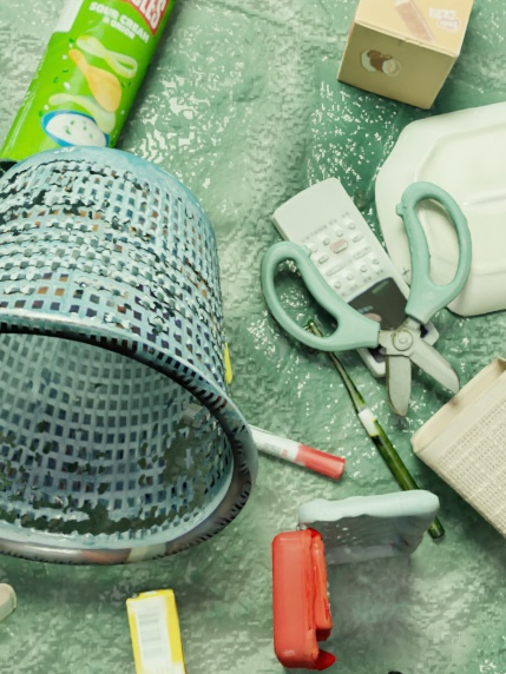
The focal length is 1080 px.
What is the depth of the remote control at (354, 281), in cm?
79.8
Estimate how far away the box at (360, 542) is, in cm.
67.8
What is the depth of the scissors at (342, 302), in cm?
77.6
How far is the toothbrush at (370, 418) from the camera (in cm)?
79.2
